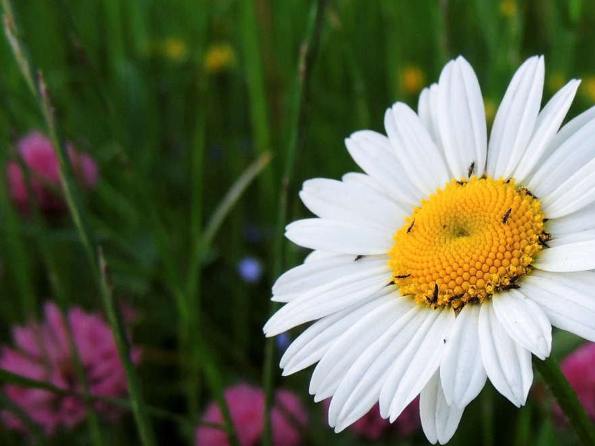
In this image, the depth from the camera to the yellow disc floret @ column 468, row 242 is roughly 13.8 cm.
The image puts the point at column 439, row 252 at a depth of 13.9 cm.
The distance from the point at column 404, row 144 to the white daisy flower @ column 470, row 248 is 1.9 cm.
